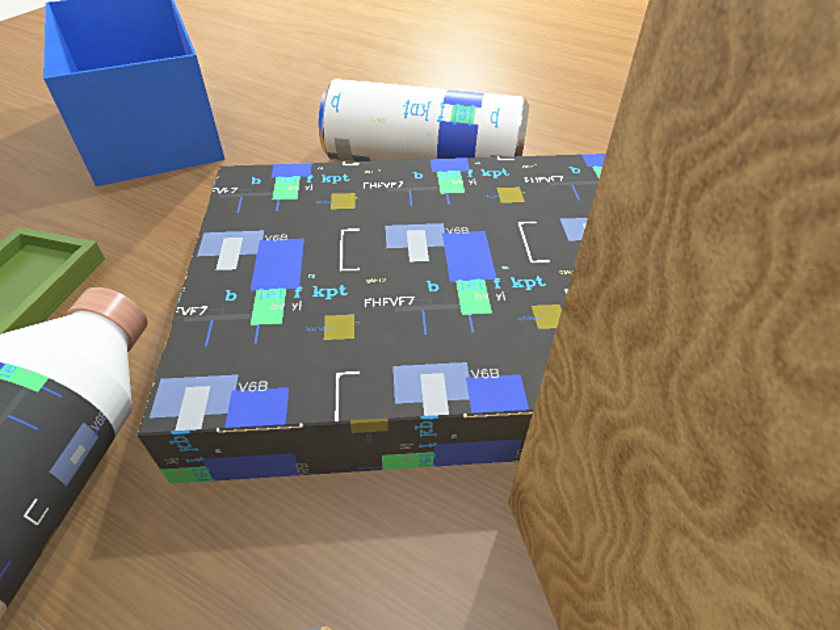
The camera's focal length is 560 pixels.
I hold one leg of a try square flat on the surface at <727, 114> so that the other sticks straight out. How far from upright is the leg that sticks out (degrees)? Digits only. 90
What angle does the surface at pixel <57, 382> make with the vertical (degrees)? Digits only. 50
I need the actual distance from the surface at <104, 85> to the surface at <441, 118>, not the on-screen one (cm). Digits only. 20.5
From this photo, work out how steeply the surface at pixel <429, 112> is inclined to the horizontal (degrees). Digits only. 36
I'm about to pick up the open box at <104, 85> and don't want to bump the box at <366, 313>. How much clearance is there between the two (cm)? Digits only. 7.2
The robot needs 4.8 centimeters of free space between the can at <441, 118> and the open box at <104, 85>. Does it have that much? yes
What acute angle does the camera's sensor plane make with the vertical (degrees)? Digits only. 47
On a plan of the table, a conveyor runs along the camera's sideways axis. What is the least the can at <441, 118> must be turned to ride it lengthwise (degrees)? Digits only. 11
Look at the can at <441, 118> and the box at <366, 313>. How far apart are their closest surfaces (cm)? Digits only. 1.4
